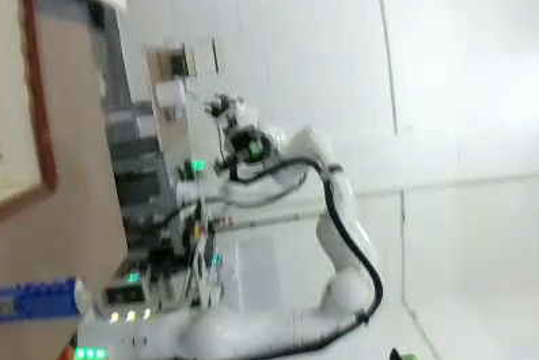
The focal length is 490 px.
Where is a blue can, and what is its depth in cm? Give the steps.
Position in the image: (35, 302)
Edges: (34, 283), (38, 320)
Apparent span = sqrt((38 - 34)^2 + (320 - 283)^2) = 37 px
Actual span: about 4.8 cm
Distance = focal length * actual span / apparent span = 490 * 4.8 / 37 = 63.6 cm
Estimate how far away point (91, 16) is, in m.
3.795
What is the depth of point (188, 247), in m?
2.987
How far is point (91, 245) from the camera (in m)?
1.009
